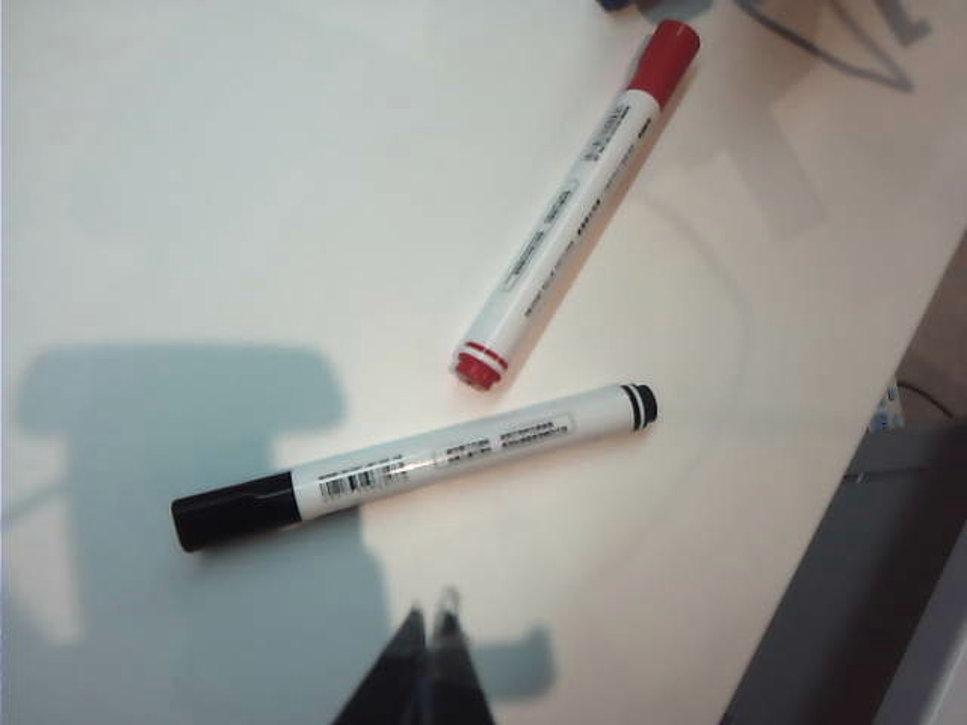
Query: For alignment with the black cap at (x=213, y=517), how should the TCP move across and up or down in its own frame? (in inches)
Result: 2.6 in to the left, then 1.8 in down
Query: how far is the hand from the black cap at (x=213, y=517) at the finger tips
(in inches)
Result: 4.4 in
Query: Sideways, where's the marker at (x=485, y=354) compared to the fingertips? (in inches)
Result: 0.2 in to the right
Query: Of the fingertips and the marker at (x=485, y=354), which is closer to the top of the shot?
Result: the marker at (x=485, y=354)
